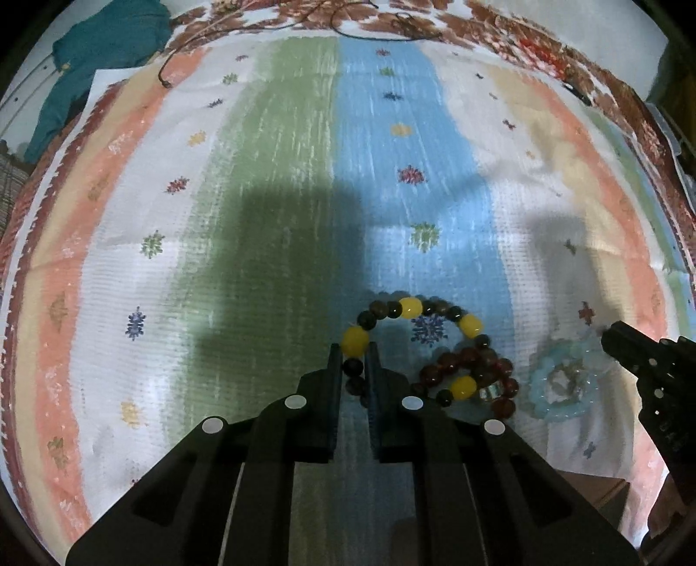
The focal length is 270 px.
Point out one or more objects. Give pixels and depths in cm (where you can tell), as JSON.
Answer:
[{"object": "yellow-and-dark bracelet", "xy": [411, 307]}, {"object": "dark red bracelet", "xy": [468, 370]}, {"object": "striped cloth", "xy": [270, 209], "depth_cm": 16.9}]

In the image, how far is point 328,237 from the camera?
16.3cm

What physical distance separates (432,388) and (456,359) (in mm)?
21

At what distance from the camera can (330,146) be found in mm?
191

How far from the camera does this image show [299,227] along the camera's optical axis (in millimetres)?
165

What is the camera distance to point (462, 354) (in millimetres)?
142

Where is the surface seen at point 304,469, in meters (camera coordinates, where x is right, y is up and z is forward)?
(-0.026, -0.096, 0.116)

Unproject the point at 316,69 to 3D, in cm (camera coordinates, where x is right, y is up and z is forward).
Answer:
(-4.3, 25.8, 23.6)

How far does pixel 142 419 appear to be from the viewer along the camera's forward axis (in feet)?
0.371

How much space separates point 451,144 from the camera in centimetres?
20.1

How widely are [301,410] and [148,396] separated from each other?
0.124 meters

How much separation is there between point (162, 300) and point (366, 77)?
0.971 ft

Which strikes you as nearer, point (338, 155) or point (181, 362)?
point (181, 362)

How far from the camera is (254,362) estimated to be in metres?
0.134

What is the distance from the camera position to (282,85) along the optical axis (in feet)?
0.726

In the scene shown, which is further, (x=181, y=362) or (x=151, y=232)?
(x=151, y=232)

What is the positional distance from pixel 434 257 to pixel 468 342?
0.188 feet

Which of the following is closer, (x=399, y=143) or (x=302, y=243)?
(x=302, y=243)
